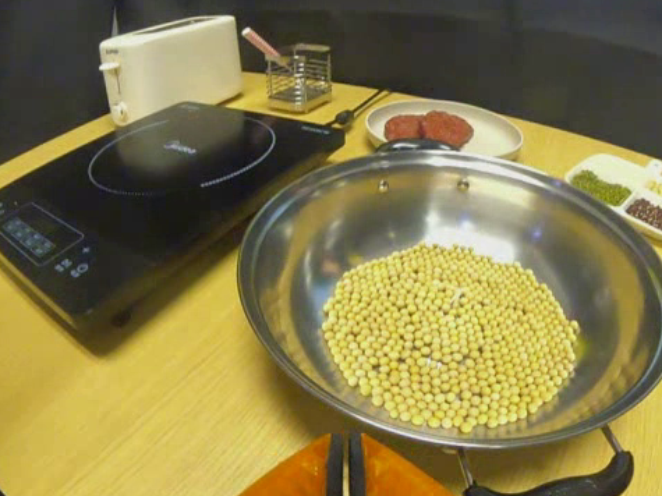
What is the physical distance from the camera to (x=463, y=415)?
0.740ft

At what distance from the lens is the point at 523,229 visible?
1.087ft

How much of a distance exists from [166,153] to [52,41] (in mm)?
944

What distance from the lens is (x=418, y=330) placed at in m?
0.279

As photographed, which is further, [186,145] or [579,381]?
[186,145]

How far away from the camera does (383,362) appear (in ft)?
0.849

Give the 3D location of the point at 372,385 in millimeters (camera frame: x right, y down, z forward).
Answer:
(23, 89, 244)

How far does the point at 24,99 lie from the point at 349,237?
1.178 m

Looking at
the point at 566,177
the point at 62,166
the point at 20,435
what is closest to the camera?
the point at 20,435

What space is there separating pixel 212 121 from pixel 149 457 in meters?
0.405

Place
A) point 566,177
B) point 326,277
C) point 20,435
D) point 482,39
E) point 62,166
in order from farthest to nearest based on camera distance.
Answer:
point 482,39, point 566,177, point 62,166, point 326,277, point 20,435

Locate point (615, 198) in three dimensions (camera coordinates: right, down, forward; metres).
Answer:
(0.317, -0.064, 0.428)

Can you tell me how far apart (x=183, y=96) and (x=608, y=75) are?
25.36 inches

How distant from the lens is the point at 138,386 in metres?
0.247

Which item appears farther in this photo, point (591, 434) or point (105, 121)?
point (105, 121)

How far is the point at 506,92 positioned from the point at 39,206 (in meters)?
0.680

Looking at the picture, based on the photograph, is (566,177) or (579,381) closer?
(579,381)

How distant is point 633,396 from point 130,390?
0.278 m

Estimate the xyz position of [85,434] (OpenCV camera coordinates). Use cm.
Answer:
(-14.5, 12.3, 21.4)

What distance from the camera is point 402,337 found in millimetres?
274

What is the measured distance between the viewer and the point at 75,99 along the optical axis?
1.015m

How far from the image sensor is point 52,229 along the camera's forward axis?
0.986ft

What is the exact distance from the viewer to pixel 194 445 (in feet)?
0.709
